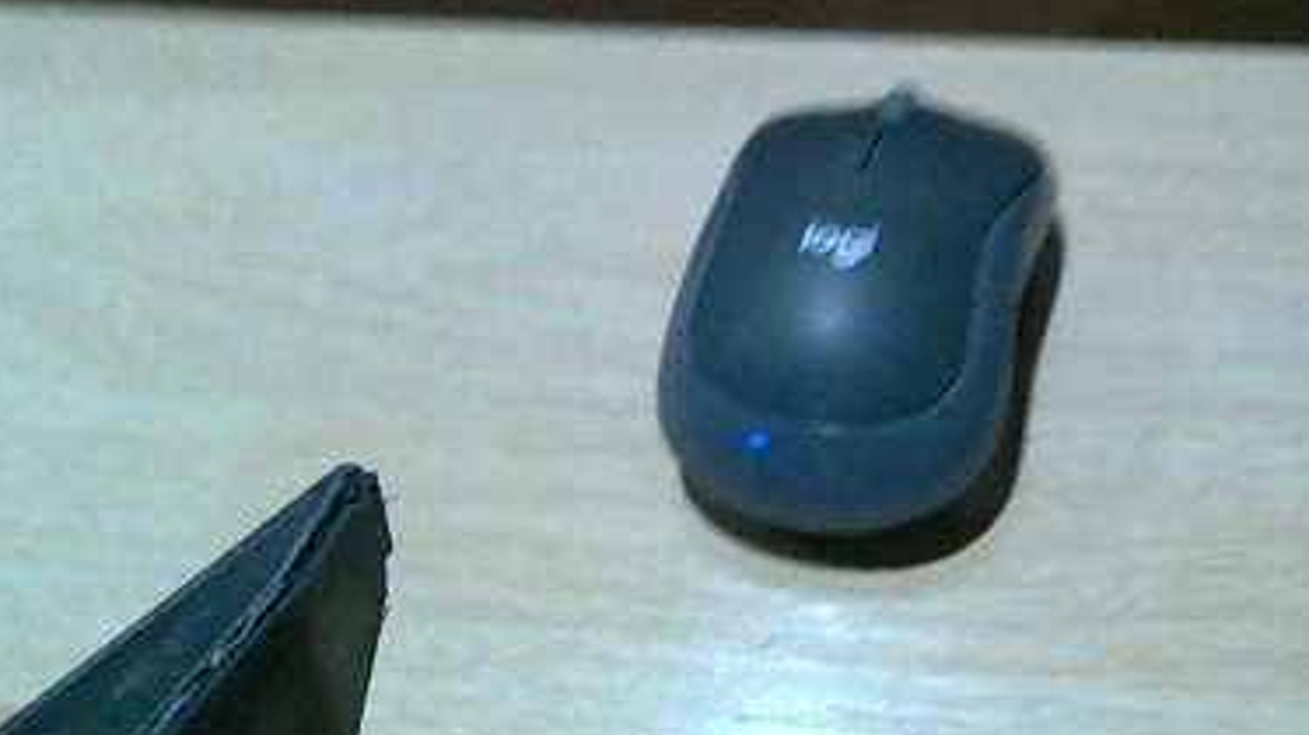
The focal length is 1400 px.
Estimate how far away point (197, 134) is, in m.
0.317
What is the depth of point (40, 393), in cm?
26.2
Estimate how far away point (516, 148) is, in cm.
30.8
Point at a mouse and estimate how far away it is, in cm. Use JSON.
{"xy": [862, 320], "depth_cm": 22.1}
